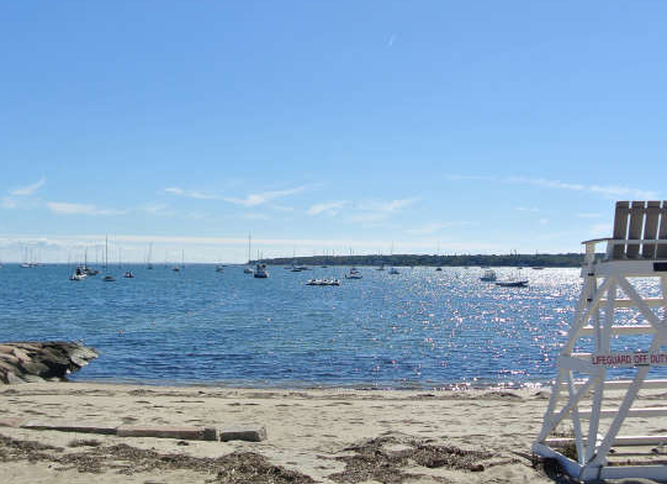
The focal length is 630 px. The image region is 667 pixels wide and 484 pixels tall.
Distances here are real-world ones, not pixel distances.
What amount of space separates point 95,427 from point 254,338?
26823mm

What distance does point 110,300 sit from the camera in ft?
243

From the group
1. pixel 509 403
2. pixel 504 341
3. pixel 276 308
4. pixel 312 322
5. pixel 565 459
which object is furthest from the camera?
pixel 276 308

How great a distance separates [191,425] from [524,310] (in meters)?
62.2

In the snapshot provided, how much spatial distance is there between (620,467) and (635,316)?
3216 inches

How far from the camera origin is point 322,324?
47318mm

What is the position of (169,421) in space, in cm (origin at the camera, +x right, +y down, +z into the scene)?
(-306, 336, 1156)

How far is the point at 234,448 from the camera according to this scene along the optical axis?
8.87 meters

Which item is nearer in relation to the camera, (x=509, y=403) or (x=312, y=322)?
(x=509, y=403)

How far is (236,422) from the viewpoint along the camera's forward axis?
11.5m

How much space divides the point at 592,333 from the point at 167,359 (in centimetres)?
2321

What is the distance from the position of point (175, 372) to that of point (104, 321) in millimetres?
25603

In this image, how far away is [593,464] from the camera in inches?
284

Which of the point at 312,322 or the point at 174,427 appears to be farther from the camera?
the point at 312,322

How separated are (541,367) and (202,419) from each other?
1951 cm

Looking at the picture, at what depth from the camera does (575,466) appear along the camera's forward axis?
24.1 feet

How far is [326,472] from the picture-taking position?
25.6 ft

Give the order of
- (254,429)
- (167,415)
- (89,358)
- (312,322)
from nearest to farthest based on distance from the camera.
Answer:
(254,429) < (167,415) < (89,358) < (312,322)

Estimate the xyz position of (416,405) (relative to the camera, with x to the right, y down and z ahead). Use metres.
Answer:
(1.89, 3.78, 14.48)

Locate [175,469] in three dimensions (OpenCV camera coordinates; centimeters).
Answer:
(-196, 283, 769)

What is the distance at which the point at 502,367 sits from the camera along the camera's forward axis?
90.9 feet

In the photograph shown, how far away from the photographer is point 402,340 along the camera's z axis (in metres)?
37.7

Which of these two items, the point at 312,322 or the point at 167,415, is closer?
the point at 167,415
